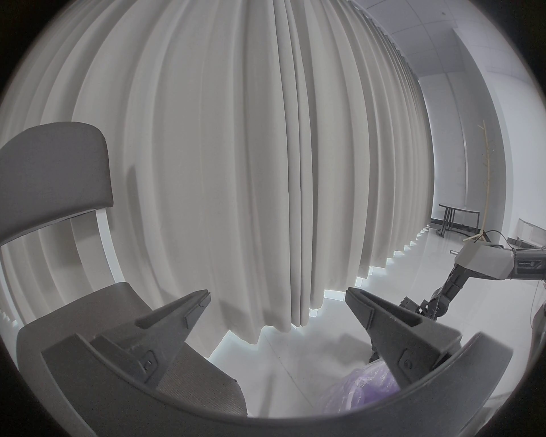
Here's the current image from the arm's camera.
| estimated depth of point (372, 107) | 24 in |
| camera-to-point (206, 146) distance | 14 in |
| depth of point (163, 259) | 12 in |
| sensor-to-point (339, 173) distance | 23 in |
| point (362, 140) depth | 22 in |
